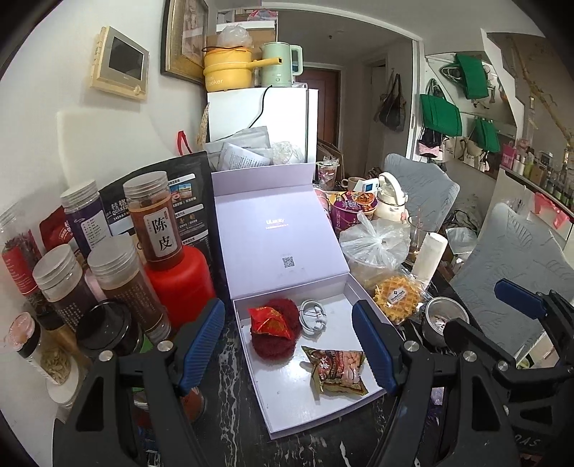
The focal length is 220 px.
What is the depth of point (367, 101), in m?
2.510
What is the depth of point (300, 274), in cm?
38.3
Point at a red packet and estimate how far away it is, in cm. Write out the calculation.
Location: (268, 320)
Endpoints: (268, 334), (272, 307)
Size in pixels = √((272 − 268)² + (334 − 307)²) = 27 px
Physical size ≈ 3.9 cm
Distance from the camera = focal length × physical size ÷ size in pixels = 220 × 3.9 ÷ 27 = 31.8 cm
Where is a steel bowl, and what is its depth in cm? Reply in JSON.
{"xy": [441, 310], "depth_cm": 34.1}
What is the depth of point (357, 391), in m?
0.240
